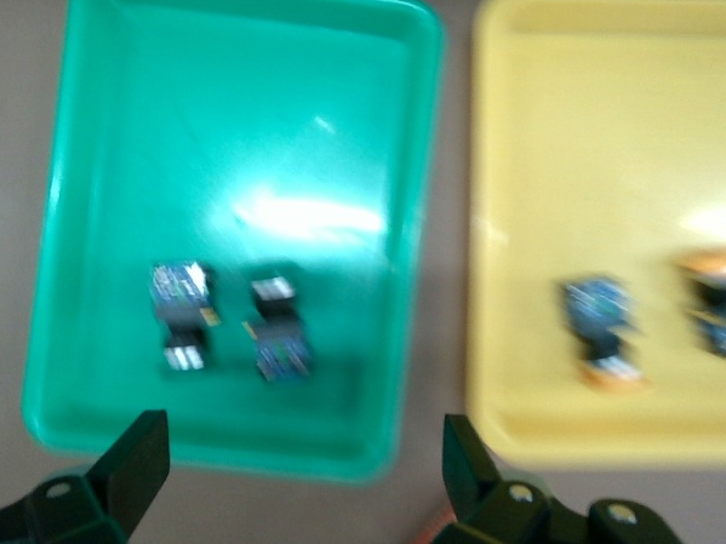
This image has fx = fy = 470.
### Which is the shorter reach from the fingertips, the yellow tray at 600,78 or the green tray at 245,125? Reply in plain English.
The closer one is the green tray.

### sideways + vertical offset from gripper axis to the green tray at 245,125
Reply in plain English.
It's 5.7 cm left and 13.3 cm up in the gripper's frame.

